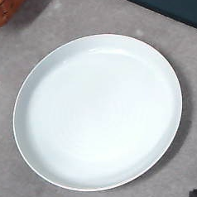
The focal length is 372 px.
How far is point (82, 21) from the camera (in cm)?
47.6
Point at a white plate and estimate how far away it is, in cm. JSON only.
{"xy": [98, 112], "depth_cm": 41.3}
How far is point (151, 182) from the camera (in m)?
0.367
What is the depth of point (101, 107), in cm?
41.3
